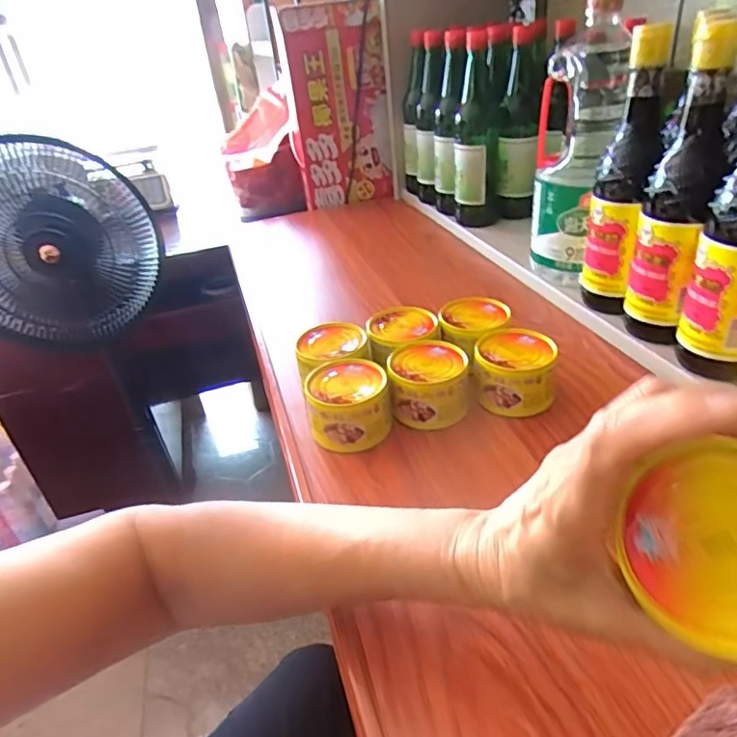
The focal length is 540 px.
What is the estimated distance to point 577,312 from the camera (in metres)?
0.624

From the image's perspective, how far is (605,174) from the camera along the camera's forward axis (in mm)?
537

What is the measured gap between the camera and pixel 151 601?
0.321m

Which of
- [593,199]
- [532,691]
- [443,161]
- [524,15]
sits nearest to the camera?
[532,691]

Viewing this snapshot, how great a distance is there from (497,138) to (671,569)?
77.2 centimetres

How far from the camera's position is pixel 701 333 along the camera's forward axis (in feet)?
1.504

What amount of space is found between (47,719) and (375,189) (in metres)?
1.336

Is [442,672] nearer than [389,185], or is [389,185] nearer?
[442,672]

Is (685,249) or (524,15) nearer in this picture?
(685,249)

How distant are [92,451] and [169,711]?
0.657m

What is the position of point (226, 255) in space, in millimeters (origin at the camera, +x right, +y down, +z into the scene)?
(-320, -255, 1215)

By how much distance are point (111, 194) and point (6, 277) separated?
0.221 m

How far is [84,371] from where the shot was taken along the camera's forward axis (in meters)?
1.264

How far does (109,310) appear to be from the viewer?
36.90 inches

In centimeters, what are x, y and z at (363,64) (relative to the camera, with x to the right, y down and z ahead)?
(-1.1, -63.1, 112.2)

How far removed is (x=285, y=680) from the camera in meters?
0.617

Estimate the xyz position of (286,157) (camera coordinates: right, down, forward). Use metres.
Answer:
(-0.198, -0.512, 1.316)

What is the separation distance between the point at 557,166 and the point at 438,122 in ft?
1.232

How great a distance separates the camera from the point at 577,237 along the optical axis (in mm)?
614

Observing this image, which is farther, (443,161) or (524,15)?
(524,15)

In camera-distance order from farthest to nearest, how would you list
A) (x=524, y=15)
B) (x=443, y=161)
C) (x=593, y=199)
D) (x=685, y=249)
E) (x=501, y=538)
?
(x=524, y=15), (x=443, y=161), (x=593, y=199), (x=685, y=249), (x=501, y=538)

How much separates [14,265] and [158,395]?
89.6 cm

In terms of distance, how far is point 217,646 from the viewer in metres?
1.206
